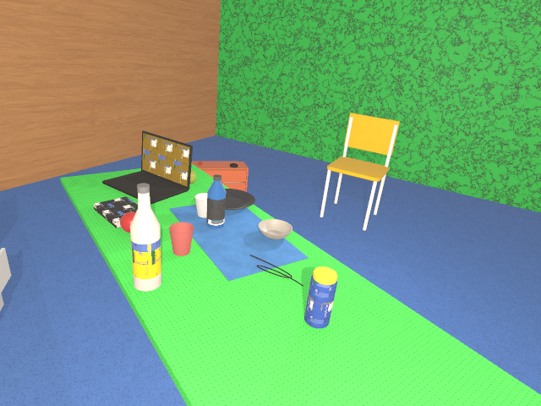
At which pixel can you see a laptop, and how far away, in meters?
(158, 169), 1.750 meters

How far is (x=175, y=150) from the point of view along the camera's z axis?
1.661 meters

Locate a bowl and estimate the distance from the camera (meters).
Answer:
[275, 228], 1.392 meters

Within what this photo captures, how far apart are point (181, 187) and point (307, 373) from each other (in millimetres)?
1106

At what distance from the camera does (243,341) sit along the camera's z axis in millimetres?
864

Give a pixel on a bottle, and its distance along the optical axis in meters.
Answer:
[215, 204], 1.319 meters

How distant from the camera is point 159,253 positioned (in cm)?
98.2

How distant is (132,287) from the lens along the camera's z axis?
1.006m

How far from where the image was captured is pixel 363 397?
0.755 metres

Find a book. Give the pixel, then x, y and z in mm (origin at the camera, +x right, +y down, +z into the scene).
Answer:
(115, 209), at (-595, 24, 1376)

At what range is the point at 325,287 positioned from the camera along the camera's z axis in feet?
2.854

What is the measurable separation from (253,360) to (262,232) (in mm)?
554

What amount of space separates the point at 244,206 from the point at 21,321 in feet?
3.986

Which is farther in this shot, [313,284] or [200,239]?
[200,239]

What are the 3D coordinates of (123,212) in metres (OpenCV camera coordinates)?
(-0.555, 0.037, 1.357)

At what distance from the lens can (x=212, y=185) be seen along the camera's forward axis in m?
1.312

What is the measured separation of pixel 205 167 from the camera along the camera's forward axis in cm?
252.9

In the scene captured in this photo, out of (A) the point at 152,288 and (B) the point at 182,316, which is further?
(A) the point at 152,288

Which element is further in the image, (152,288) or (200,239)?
(200,239)

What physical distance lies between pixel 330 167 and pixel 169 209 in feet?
5.686

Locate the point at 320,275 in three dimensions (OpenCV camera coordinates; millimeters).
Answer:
(124, 178, 881)
